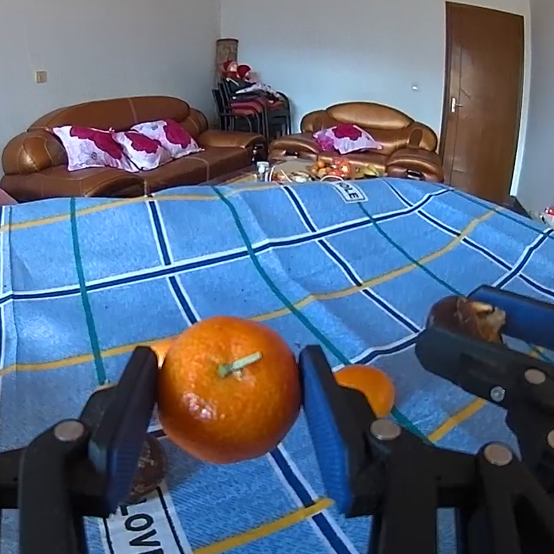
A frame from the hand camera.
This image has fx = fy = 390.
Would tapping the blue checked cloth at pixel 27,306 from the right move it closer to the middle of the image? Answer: no
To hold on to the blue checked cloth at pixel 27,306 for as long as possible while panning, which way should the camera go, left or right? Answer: left
